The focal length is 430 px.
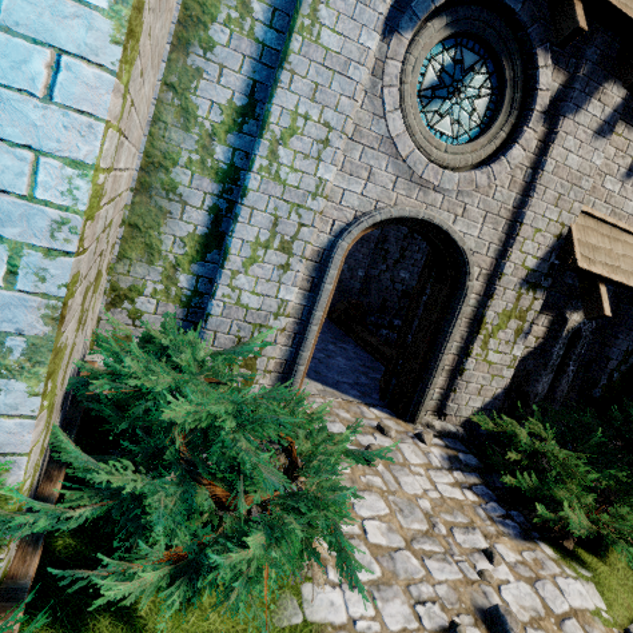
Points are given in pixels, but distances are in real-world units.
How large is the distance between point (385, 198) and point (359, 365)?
3.96 meters

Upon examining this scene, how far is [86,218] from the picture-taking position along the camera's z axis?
1.75 m

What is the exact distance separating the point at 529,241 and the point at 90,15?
6071mm

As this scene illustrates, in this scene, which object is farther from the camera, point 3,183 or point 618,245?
point 618,245

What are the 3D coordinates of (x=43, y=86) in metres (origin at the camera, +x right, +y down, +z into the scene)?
(-1.03, -0.87, 1.50)

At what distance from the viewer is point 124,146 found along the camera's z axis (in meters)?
2.45

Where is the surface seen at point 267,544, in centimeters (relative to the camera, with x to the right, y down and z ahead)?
(-28, 126, 248)

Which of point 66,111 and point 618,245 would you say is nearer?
point 66,111

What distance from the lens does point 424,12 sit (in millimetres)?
4690

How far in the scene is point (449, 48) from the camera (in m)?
5.23

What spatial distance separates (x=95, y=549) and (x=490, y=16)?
22.1ft

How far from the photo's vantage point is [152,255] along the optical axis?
4.64 metres

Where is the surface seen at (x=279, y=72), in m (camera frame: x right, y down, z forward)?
(-0.39, -2.58, 4.31)

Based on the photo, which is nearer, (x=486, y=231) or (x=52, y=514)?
(x=52, y=514)

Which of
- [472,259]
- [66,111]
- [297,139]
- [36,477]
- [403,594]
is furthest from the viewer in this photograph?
[472,259]

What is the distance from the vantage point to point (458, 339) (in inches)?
253

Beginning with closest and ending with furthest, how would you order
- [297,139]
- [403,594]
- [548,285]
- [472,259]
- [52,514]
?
1. [52,514]
2. [403,594]
3. [297,139]
4. [472,259]
5. [548,285]

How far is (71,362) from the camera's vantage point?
2.74 metres

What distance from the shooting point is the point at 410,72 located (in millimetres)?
4998

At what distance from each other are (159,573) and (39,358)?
119 cm

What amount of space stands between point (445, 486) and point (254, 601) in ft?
11.8

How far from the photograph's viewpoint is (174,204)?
4548 mm

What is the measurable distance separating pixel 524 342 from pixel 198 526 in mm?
5750
